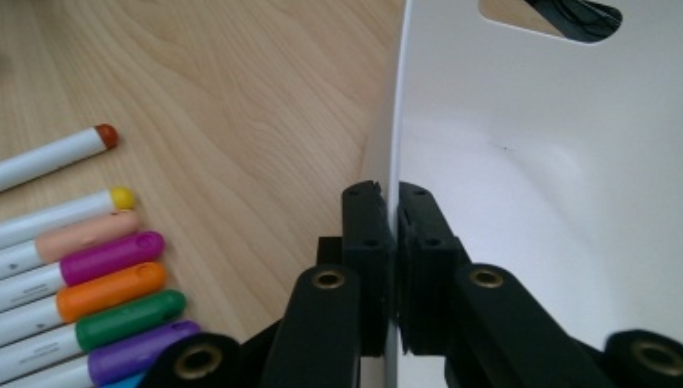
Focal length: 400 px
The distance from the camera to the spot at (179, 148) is 10.1in.
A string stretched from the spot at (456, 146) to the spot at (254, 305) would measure 6.6in.
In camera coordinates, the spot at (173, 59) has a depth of 11.6in.
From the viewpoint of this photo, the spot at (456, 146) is 10.7in away.
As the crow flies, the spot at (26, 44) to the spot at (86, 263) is 7.5in.
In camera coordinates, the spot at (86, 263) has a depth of 7.9in.
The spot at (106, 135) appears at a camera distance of 9.4in.
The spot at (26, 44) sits 11.2in from the camera.
